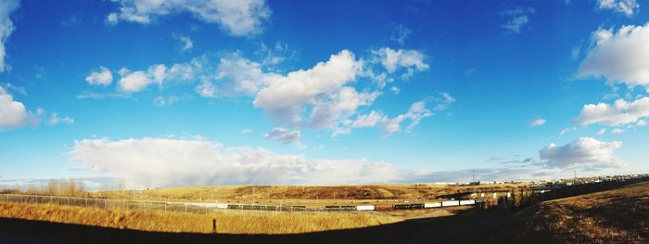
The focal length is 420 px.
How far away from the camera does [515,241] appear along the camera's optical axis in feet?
74.3

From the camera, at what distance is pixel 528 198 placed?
7512 centimetres

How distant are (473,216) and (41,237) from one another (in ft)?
215

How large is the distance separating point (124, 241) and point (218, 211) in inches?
1295

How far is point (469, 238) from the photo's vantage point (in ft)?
91.3

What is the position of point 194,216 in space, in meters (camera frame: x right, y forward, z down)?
(-15.70, 50.53, 11.40)

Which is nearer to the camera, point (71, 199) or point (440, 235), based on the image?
point (440, 235)

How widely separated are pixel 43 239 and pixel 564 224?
1260 inches

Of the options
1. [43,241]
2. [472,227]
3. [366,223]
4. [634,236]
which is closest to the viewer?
[634,236]

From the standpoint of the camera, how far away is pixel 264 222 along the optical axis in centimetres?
5272

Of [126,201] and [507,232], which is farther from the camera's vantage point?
[126,201]

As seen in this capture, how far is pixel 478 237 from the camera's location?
1053 inches

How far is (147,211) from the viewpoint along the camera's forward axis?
2120 inches

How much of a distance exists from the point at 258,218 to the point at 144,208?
1622 cm

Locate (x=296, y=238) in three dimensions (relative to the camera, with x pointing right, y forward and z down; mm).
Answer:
(-3120, 46250, 12887)

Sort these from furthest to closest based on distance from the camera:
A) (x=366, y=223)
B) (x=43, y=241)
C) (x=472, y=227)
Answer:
(x=366, y=223) → (x=472, y=227) → (x=43, y=241)

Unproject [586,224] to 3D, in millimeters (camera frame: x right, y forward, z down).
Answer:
(14389, 23031, 5603)

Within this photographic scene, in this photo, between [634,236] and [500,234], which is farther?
[500,234]

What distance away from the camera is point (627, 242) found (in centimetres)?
1820

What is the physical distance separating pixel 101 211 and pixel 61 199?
1846cm

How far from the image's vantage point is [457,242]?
95.6ft

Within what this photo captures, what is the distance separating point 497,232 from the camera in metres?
26.6

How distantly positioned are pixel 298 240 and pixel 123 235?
57.0 feet
